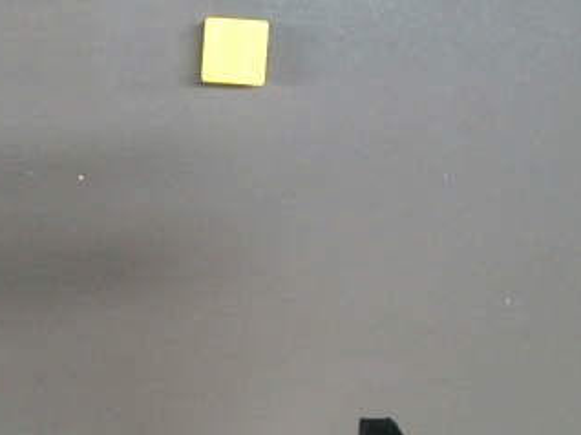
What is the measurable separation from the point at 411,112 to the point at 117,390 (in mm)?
360

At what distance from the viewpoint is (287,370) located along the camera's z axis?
2.144ft

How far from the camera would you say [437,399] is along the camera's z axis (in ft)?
2.206

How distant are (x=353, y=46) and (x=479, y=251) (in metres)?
0.210

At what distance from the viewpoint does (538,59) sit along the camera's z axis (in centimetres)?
60.8

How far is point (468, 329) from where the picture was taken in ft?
2.163

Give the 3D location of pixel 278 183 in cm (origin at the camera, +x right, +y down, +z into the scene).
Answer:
(-1.2, -3.0, 61.3)

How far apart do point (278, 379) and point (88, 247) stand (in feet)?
0.686

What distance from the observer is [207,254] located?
62.2 centimetres

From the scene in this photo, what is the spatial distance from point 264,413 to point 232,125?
0.876 ft

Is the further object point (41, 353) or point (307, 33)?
point (41, 353)

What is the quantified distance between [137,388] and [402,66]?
36.9 centimetres

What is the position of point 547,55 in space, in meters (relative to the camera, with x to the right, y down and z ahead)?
(0.210, -0.135, 0.608)

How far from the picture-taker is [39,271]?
611 millimetres

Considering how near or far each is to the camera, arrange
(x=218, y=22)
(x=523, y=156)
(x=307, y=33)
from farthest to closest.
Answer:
(x=523, y=156) → (x=307, y=33) → (x=218, y=22)

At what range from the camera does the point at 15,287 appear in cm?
61.3

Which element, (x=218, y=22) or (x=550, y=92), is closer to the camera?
(x=218, y=22)

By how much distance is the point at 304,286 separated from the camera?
0.636m

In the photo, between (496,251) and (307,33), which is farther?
(496,251)

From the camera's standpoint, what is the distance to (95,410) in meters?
0.646

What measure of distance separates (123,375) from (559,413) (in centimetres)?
39.8

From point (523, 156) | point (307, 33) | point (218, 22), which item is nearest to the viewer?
point (218, 22)

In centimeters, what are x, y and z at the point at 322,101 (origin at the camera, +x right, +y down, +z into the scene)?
(2.6, -9.8, 60.0)
